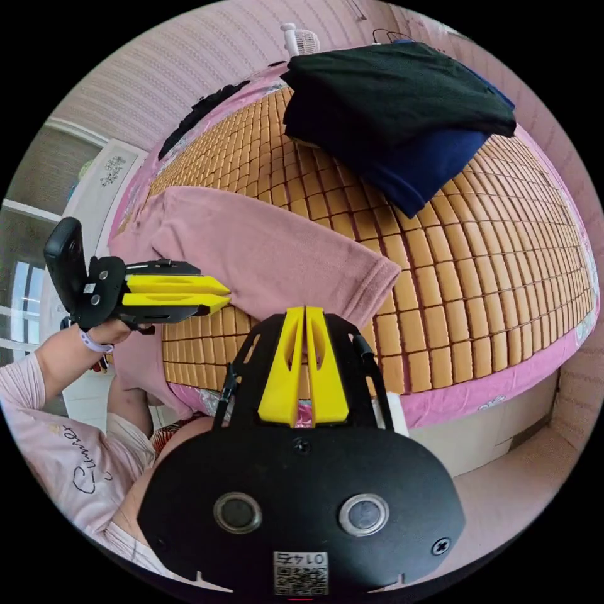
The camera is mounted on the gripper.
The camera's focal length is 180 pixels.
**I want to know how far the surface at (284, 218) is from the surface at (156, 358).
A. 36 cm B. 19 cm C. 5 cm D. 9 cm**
A

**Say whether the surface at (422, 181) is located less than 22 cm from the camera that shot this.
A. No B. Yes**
B

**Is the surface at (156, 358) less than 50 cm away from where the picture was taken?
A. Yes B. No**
A

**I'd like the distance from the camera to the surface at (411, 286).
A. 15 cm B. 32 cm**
A

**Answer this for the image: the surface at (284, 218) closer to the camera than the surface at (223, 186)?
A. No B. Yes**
B

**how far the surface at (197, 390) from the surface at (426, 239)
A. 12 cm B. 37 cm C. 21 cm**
B

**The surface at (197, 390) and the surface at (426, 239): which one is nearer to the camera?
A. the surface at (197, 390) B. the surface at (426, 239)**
B

